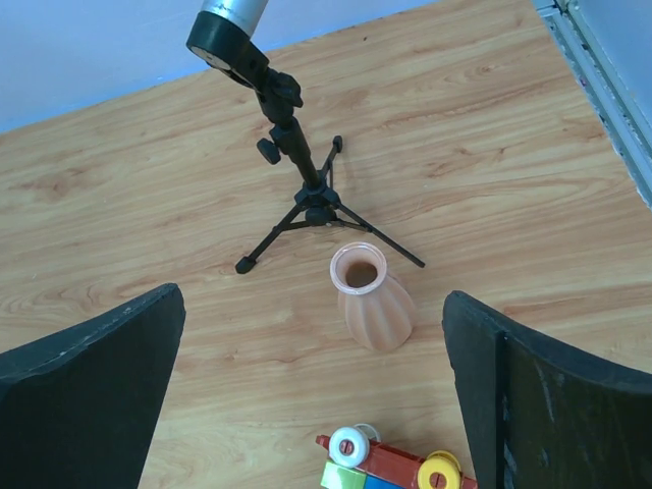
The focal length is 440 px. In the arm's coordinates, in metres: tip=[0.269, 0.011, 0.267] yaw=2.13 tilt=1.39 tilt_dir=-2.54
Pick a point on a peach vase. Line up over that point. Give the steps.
Peach vase: pixel (376, 305)
Going straight down, the gripper lands at: (396, 408)
Gap right in the picture ≈ 0.002 m
Gap up in the picture ≈ 0.053 m
Picture right, in the arm's axes = (cos(yaw), sin(yaw)) = (cos(2.13), sin(2.13)) = (-0.531, 0.848)
Picture up, in the arm's axes = (-sin(yaw), cos(yaw)) = (-0.848, -0.531)
Move = gap right × picture right + gap up × picture up = 0.002 × (-0.531, 0.848) + 0.053 × (-0.848, -0.531) = (-0.046, -0.026) m
New position = tip + move = (0.269, 0.011) + (-0.046, -0.026) = (0.223, -0.015) m
Distance to move = √((-0.046)² + (-0.026)²) = 0.053 m
Lined up before moving (within 0.02 m)? 0.053 ≥ 0.02, so no
